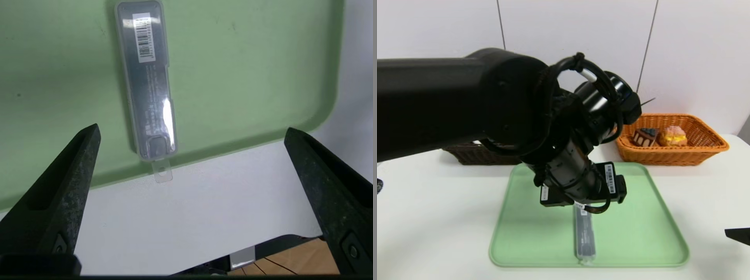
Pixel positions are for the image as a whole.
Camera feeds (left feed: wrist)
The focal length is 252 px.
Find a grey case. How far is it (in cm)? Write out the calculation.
Location: (148, 81)
Endpoints: (126, 83), (168, 78)
Apparent size = √((168 - 126)² + (83 - 78)²) = 42 px
Physical size ≈ 3.3 cm
Depth = focal length · physical size / apparent size = 252 · 3.3 / 42 = 19.8 cm
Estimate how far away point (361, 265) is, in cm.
7.3
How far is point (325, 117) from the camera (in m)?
0.27
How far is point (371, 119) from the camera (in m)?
0.31
